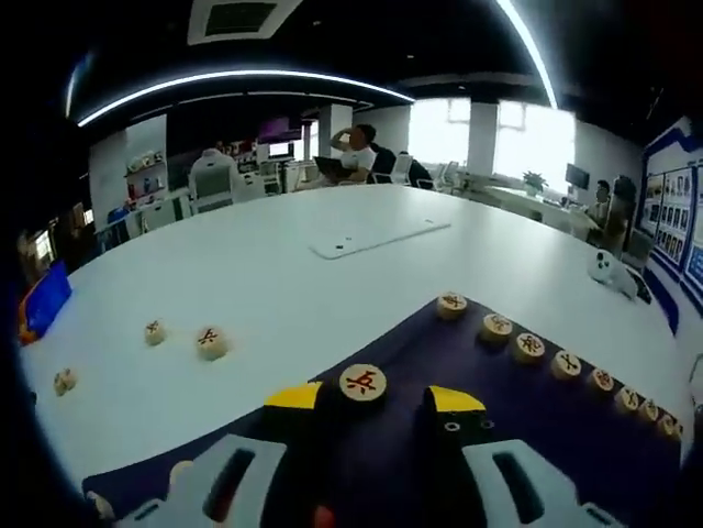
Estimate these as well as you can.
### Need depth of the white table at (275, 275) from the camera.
25 cm

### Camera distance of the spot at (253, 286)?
23 cm

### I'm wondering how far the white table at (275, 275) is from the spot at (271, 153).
303 cm

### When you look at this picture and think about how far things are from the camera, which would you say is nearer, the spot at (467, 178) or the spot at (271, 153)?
the spot at (271, 153)

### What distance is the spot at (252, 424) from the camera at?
10 cm

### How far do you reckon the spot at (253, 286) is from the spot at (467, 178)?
484 cm

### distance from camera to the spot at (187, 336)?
15 cm

